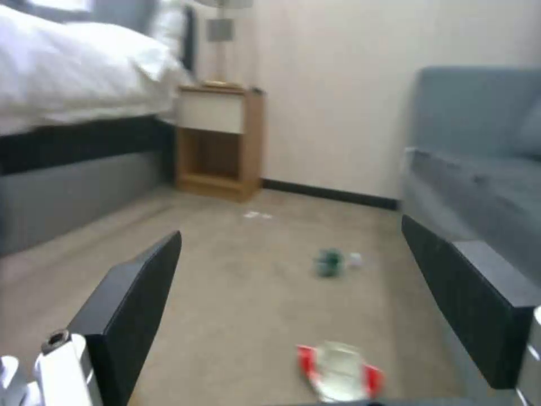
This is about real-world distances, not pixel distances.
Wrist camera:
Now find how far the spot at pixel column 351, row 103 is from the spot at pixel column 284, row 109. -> 0.39 m
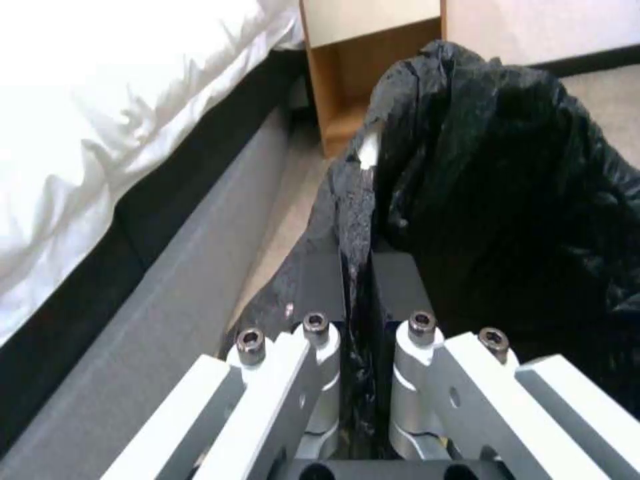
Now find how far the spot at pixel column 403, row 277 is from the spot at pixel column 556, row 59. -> 1.34 m
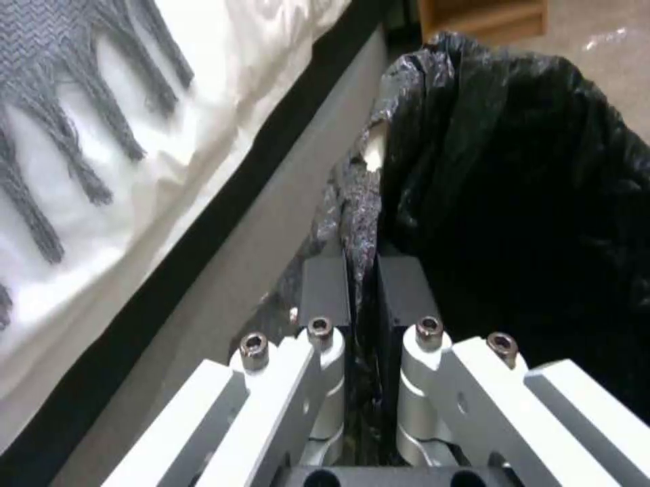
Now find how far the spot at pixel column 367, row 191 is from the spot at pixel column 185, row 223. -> 0.35 m
